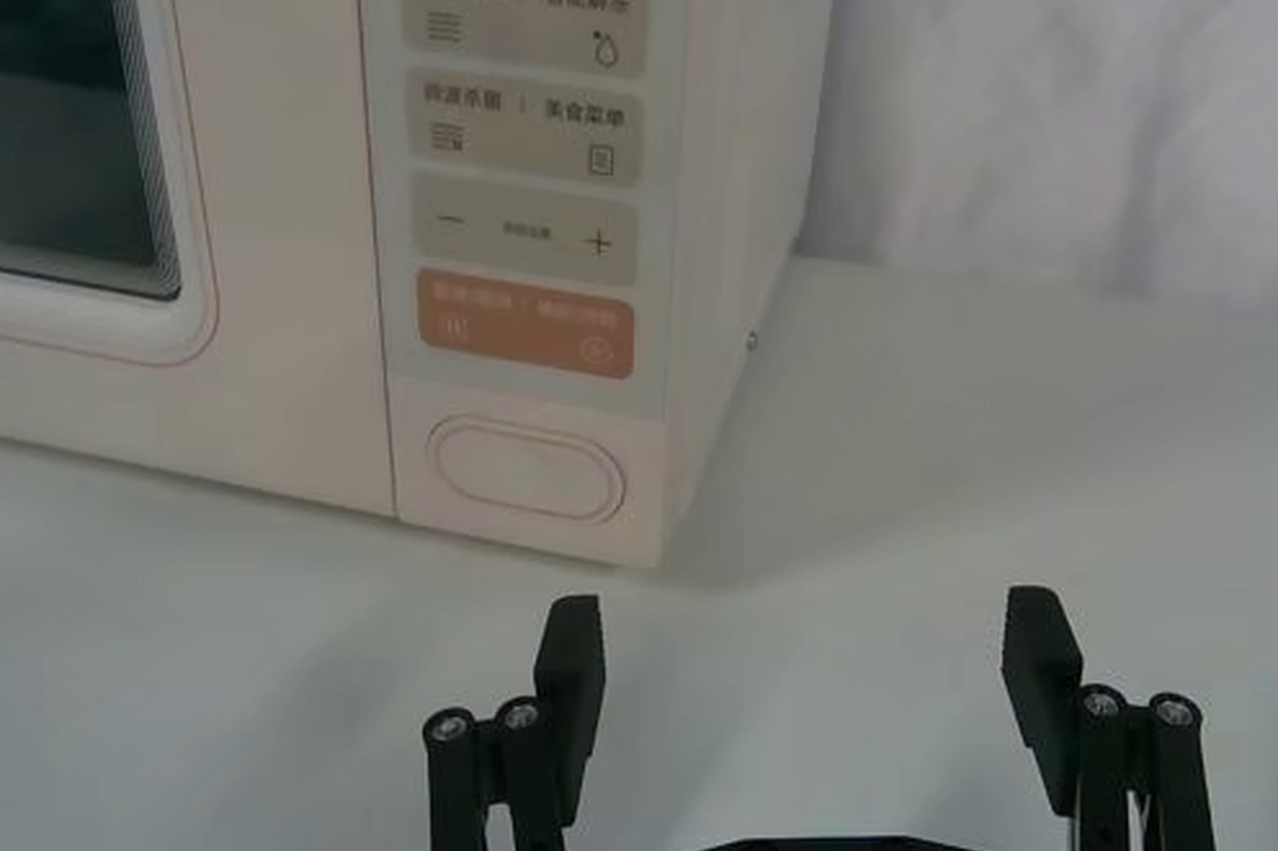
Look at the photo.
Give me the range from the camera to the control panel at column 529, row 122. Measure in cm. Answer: That's 23.6 cm.
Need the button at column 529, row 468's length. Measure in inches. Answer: It's about 2.2 in long.
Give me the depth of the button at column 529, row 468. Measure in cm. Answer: 28.0 cm from the camera.
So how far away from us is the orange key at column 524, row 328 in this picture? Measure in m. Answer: 0.260 m or so.
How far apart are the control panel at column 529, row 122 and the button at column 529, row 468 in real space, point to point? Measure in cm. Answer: That's roughly 9.9 cm.
